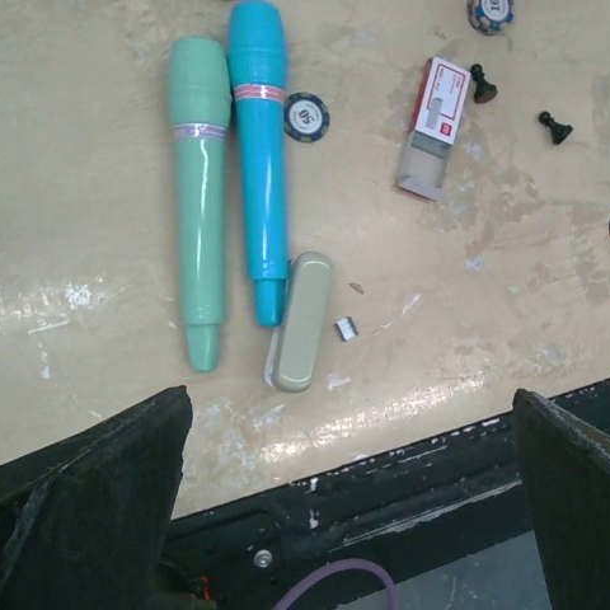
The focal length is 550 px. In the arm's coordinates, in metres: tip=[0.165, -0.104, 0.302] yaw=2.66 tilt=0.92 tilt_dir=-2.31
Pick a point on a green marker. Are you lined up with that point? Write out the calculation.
Green marker: pixel (198, 75)
Going straight down, the gripper lands at: (247, 354)
Gap right in the picture ≈ -0.041 m
Gap up in the picture ≈ 0.193 m
Picture right, in the arm's axes = (cos(yaw), sin(yaw)) = (cos(2.66), sin(2.66)) = (-0.886, 0.463)
Picture up, in the arm's axes = (-sin(yaw), cos(yaw)) = (-0.463, -0.886)
Move = gap right × picture right + gap up × picture up = -0.041 × (-0.886, 0.463) + 0.193 × (-0.463, -0.886) = (-0.053, -0.190) m
New position = tip + move = (0.165, -0.104) + (-0.053, -0.190) = (0.112, -0.294) m
Length of the move = √((-0.053)² + (-0.190)²) = 0.197 m
Lined up (within 0.02 m)? 0.197 ≥ 0.02, so no
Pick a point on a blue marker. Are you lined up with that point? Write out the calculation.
Blue marker: pixel (258, 45)
Going straight down, the gripper lands at: (247, 354)
Gap right in the picture ≈ -0.001 m
Gap up in the picture ≈ 0.220 m
Picture right, in the arm's axes = (cos(yaw), sin(yaw)) = (cos(2.66), sin(2.66)) = (-0.886, 0.463)
Picture up, in the arm's axes = (-sin(yaw), cos(yaw)) = (-0.463, -0.886)
Move = gap right × picture right + gap up × picture up = -0.001 × (-0.886, 0.463) + 0.220 × (-0.463, -0.886) = (-0.101, -0.195) m
New position = tip + move = (0.165, -0.104) + (-0.101, -0.195) = (0.064, -0.299) m
Length of the move = √((-0.101)² + (-0.195)²) = 0.220 m
Lined up (within 0.02 m)? 0.220 ≥ 0.02, so no
